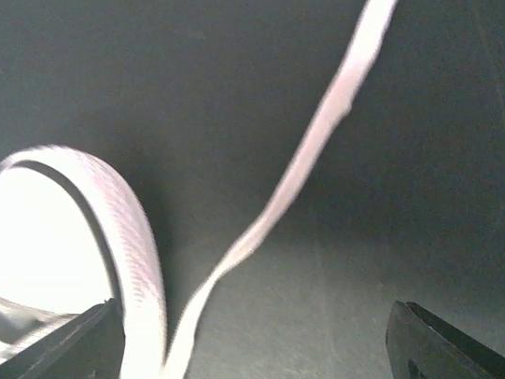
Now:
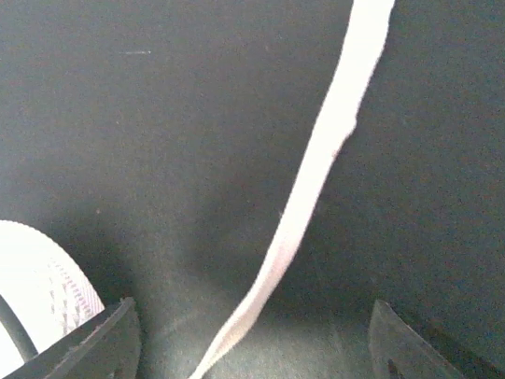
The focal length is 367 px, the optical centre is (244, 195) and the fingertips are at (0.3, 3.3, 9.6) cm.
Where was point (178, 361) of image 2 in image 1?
[196, 271]
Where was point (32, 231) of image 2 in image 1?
[98, 161]
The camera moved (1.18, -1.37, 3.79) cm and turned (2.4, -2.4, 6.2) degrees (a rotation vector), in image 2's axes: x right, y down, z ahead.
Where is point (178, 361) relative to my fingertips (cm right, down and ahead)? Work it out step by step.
Same point in image 1: (196, 271)
Lens distortion: small
With the camera's turn undone = (196, 271) rotated by (-2.4, 2.4, -6.2) degrees = (220, 291)
Disparity in y = 291 - 361 = -70 px
Pixels from centre = 291 - 195 = 96 px
Depth = (focal length * move down - pixels from centre * move ahead) / disparity = (367 * (-1.37) - 96 * 3.79) / (-70) = (-502.79 - 363.84) / (-70) = -866.63 / (-70) = 12.4 cm
Right of the camera = (x - centre x) * depth / focal length = (178 - 244) * 12.4 / 367 = -2.2 cm
Down from the camera = (y - centre y) * depth / focal length = (361 - 195) * 12.4 / 367 = 5.6 cm
Offset = (right, down, depth) - fingertips = (-2.2, 5.6, 12.4) - (0.3, 3.3, 9.6) = (-2.5, 2.3, 2.8) cm
Between the fingers? no
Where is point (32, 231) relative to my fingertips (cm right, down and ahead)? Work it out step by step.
Same point in image 1: (98, 161)
Lens distortion: small
With the camera's turn undone = (98, 161) rotated by (-2.4, 2.4, -6.2) degrees = (114, 192)
Disparity in x = 114 - 32 = 82 px
Pixels from centre = 114 - 244 = -130 px
Depth = (focal length * move right - pixels from centre * move ahead) / disparity = (367 * 1.18 - (-130) * 3.79) / 82 = (433.06 - (-492.7)) / 82 = 925.76 / 82 = 11.3 cm
Right of the camera = (x - centre x) * depth / focal length = (32 - 244) * 11.3 / 367 = -6.5 cm
Down from the camera = (y - centre y) * depth / focal length = (231 - 195) * 11.3 / 367 = 1.1 cm
Offset = (right, down, depth) - fingertips = (-6.5, 1.1, 11.3) - (0.3, 3.3, 9.6) = (-6.8, -2.2, 1.7) cm
Between the fingers? no
